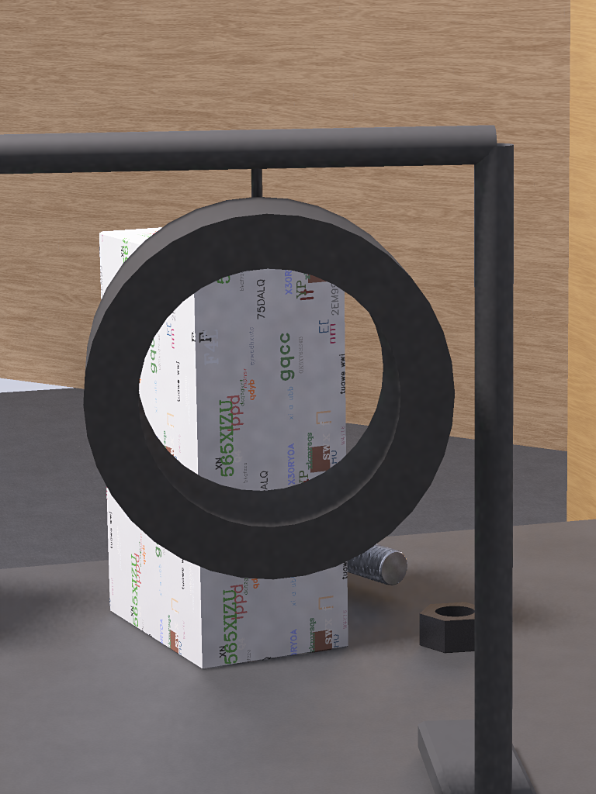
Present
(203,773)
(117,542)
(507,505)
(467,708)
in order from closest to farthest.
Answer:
(507,505)
(203,773)
(467,708)
(117,542)

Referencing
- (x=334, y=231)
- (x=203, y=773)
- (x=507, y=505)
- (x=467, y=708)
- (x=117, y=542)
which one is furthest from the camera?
(x=117, y=542)

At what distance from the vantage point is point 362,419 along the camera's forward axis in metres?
5.10

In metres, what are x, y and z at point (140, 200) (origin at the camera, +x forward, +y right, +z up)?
(5.376, -0.349, 0.437)

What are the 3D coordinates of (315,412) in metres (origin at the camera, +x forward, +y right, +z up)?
(0.960, 0.007, -0.006)

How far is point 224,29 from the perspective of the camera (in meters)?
5.16

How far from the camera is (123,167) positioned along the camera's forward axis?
0.73 metres

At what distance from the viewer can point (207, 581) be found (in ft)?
3.12

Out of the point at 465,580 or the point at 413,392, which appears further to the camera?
the point at 465,580

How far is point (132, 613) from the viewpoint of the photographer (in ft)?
3.34

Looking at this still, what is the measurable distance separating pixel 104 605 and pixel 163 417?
4.82 inches

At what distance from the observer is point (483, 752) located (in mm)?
769

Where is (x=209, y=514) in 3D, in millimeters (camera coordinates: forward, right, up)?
(704, -26, -34)

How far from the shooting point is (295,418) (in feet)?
3.14

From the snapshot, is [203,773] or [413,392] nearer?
[413,392]

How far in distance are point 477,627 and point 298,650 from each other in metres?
0.22

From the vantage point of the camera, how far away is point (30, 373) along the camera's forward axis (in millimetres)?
5660

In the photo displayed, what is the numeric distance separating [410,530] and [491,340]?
3.45 meters

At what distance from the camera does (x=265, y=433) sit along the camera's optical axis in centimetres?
95.2

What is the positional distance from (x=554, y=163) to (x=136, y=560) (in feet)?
12.46

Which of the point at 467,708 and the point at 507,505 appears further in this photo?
the point at 467,708

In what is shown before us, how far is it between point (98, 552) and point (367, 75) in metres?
1.37

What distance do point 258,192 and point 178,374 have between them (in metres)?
0.23
